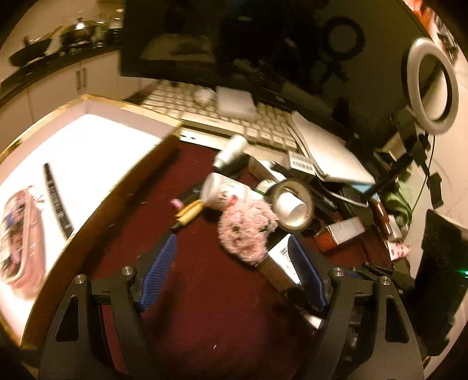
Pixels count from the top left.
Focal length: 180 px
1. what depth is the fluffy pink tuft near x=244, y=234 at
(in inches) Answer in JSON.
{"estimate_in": 6.2}
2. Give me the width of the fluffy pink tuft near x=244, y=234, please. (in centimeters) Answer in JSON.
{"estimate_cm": 4.9}
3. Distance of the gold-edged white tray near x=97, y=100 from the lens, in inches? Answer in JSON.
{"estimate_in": 8.7}
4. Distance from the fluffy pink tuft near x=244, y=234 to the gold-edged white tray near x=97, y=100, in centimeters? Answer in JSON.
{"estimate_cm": 32.4}
